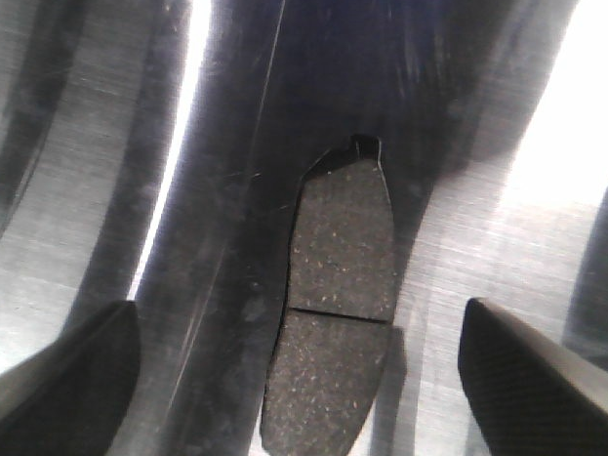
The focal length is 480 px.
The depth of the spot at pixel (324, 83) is 17.2cm.
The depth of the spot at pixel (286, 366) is 16.3cm.
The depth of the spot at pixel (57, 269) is 17.3cm.
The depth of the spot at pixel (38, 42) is 17.1cm.
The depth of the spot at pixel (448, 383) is 17.3cm.
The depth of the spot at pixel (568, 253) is 17.3cm.
